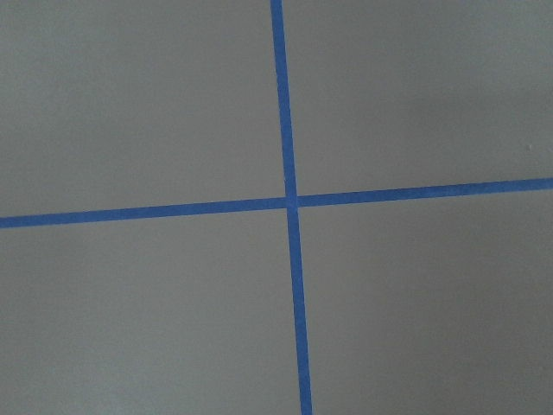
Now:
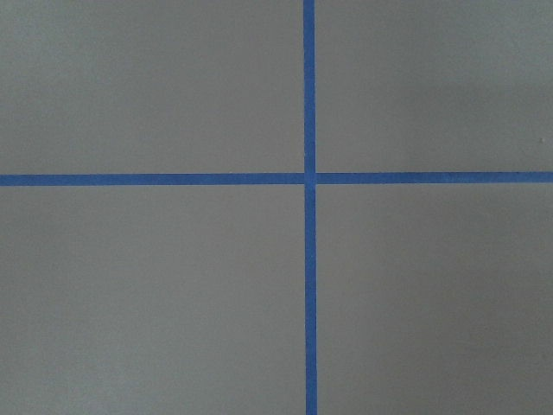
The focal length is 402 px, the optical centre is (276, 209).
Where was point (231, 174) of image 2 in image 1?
[212, 202]
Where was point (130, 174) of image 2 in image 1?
[113, 208]
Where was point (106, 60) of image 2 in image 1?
[82, 97]
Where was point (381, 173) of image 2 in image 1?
[364, 192]
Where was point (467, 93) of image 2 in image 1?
[447, 104]
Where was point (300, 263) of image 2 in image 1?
[287, 287]
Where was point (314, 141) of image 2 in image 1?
[293, 164]
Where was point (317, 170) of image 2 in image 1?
[298, 194]
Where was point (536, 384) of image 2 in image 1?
[536, 397]
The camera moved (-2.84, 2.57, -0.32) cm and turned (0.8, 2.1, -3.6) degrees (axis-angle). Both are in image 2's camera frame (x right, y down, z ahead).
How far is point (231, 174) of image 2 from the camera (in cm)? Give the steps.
In image 1: (212, 202)
Lens distortion: small
Without the rotation = (212, 202) rotated by (-0.8, -2.1, 3.6) degrees = (197, 203)
Shift in x = 197 - 231 = -34 px
Pixels from centre = 197 - 276 = -79 px
Depth = (focal length · move right - pixels from centre · move ahead) / shift = (402 · (-2.84) - (-79) · (-0.32)) / (-34) = (-1141.68 - 25.28) / (-34) = -1166.96 / (-34) = 34.3 cm
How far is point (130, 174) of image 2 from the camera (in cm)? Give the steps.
In image 1: (113, 208)
Lens distortion: small
Without the rotation = (113, 208) rotated by (-0.8, -2.1, 3.6) degrees = (96, 203)
Shift in x = 96 - 130 = -34 px
Pixels from centre = 96 - 276 = -180 px
Depth = (focal length · move right - pixels from centre · move ahead) / shift = (402 · (-2.84) - (-180) · (-0.32)) / (-34) = (-1141.68 - 57.6) / (-34) = -1199.28 / (-34) = 35.3 cm
